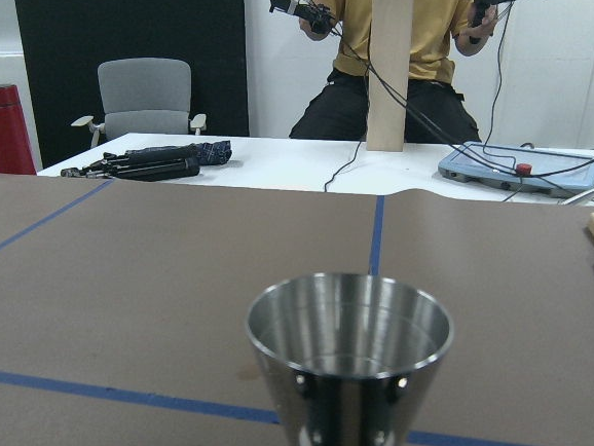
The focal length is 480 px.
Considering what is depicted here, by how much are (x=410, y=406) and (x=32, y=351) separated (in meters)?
0.293

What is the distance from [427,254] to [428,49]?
119.7 centimetres

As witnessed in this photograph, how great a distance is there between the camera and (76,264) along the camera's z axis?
0.484m

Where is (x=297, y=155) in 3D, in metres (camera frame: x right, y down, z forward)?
(0.001, -0.169, 1.198)

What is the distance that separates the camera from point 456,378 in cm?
32.6

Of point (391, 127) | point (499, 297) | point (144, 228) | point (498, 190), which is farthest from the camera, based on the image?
point (391, 127)

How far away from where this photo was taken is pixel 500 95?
91.23 inches

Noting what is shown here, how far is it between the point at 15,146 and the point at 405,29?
0.851m

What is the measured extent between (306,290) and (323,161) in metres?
0.905

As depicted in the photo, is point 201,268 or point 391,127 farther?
point 391,127

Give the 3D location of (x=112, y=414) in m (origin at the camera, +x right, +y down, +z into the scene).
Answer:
(-0.117, 0.121, 0.304)

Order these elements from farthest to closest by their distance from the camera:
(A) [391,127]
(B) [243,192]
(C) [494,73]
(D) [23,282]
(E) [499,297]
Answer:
1. (C) [494,73]
2. (A) [391,127]
3. (B) [243,192]
4. (D) [23,282]
5. (E) [499,297]

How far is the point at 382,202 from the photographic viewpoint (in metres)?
0.625

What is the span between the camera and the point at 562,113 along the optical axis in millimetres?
2307

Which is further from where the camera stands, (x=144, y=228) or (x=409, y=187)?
(x=409, y=187)

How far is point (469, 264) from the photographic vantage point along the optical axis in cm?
47.0

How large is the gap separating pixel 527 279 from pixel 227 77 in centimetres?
212.4

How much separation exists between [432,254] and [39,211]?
0.488m

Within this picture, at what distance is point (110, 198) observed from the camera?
65.1cm

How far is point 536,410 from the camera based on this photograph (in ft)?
0.983

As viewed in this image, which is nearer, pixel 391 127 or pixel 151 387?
pixel 151 387

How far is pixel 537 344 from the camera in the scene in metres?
0.357

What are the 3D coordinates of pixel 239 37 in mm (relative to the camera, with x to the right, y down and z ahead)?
(-271, -882, 2268)
